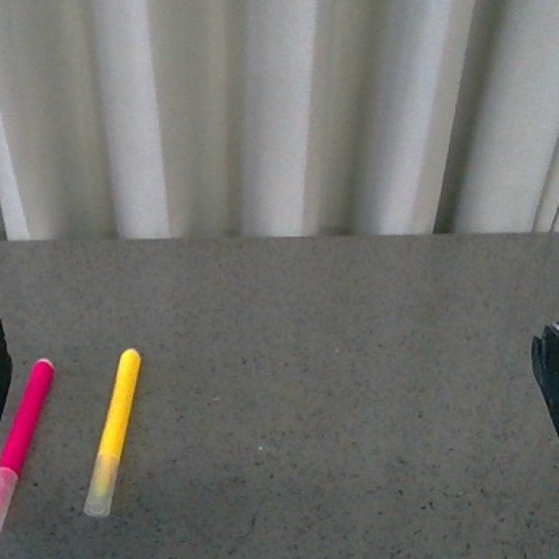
(1) Could you work out how far sideways the hand must move to line up with the pink pen located at (12,459)? Round it.
Solution: Left 5 inches
(2) Along the approach direction, how far is the pink pen located at (12,459) past the fingertips? Round it.
Solution: 8 inches
